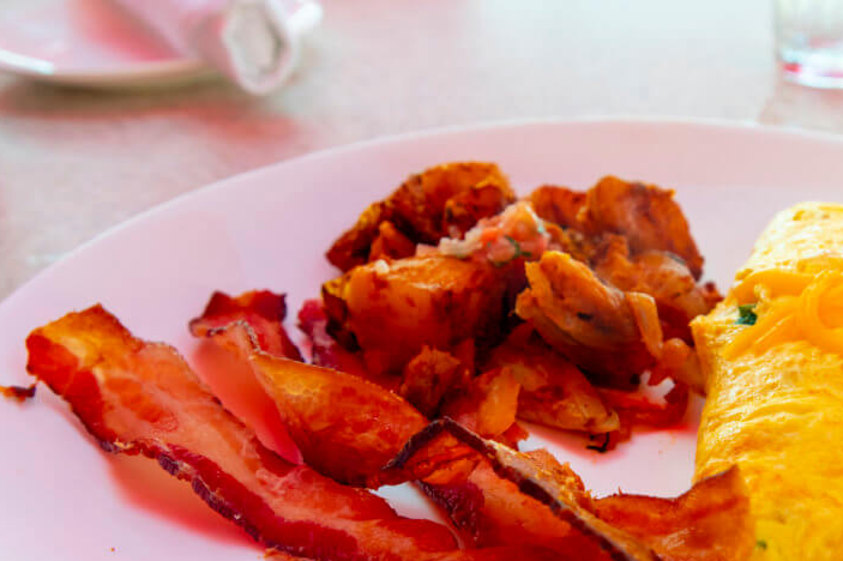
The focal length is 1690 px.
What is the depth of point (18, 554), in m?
0.338
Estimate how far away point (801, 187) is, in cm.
48.6
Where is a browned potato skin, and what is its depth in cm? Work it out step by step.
Pixel: (423, 211)
Opposite edges: (327, 258), (504, 174)
Size in the image = sqrt((504 - 327)^2 + (258 - 174)^2) = 196 px
True size: about 5.2 cm
Depth = focal length * true size / size in the image = 1690 * 5.2 / 196 = 44.8 cm
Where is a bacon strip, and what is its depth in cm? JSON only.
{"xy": [339, 514], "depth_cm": 34.5}
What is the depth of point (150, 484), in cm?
36.6
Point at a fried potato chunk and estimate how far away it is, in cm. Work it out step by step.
Pixel: (414, 306)
Opposite edges: (327, 313), (501, 296)
Size in the image = sqrt((501 - 327)^2 + (313 - 296)^2) = 175 px
True size: about 4.3 cm
Depth = focal length * true size / size in the image = 1690 * 4.3 / 175 = 41.5 cm
